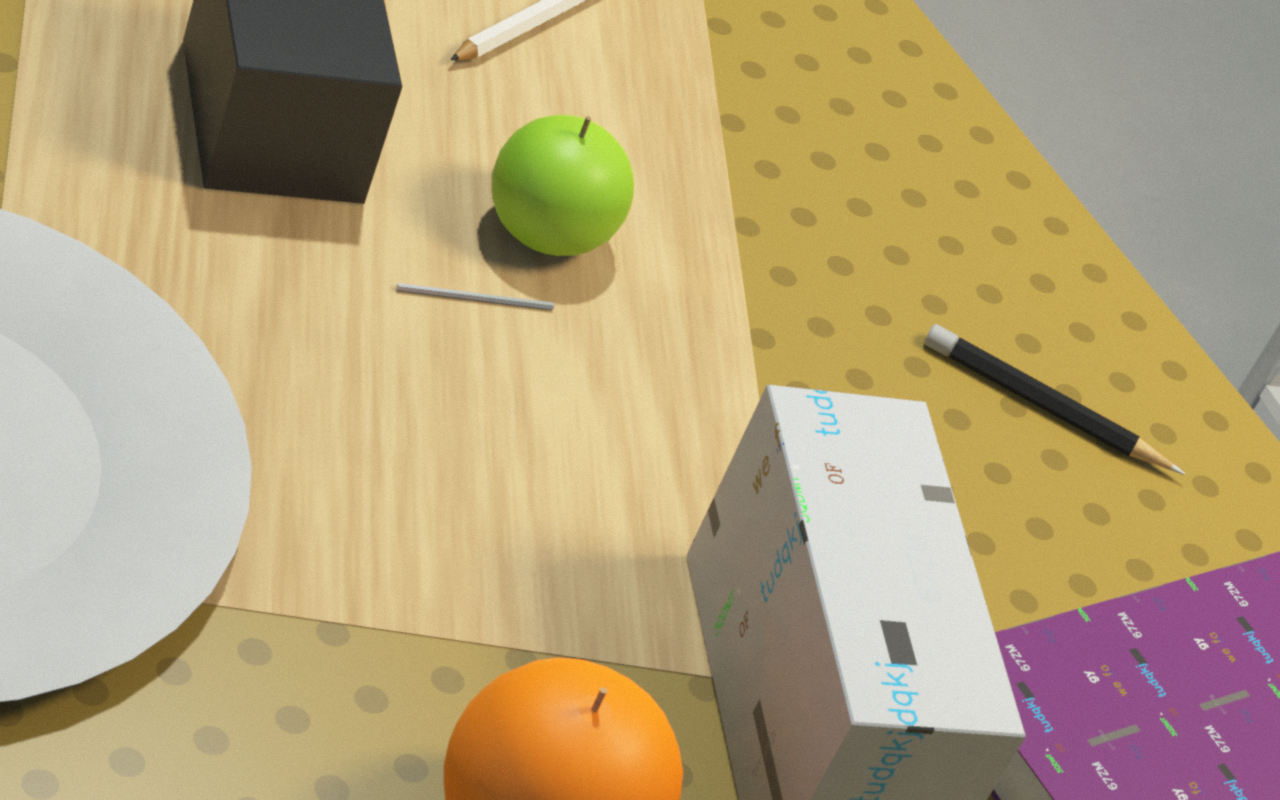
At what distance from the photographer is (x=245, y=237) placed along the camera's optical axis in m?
1.230

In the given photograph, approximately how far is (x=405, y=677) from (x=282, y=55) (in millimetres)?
273

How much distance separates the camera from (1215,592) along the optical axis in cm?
121.7

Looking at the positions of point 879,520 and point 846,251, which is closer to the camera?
point 879,520

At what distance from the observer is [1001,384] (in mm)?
1308

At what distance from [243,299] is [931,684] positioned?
0.339 meters

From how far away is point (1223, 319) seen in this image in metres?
2.790

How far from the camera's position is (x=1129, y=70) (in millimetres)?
3033

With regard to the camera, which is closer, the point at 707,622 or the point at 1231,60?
the point at 707,622

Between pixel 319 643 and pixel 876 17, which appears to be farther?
pixel 876 17

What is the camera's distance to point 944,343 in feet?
4.289

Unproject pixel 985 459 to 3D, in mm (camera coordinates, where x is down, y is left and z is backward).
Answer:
(25, -145, -1274)

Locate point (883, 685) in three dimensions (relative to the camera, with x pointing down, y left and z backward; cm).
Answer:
(9.7, -8.2, -102.4)

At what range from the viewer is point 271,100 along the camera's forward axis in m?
1.215

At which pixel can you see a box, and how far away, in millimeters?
(291, 94), 1214 millimeters

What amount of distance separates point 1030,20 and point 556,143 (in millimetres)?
1866

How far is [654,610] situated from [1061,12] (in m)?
2.018

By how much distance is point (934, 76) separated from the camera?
145.9 cm
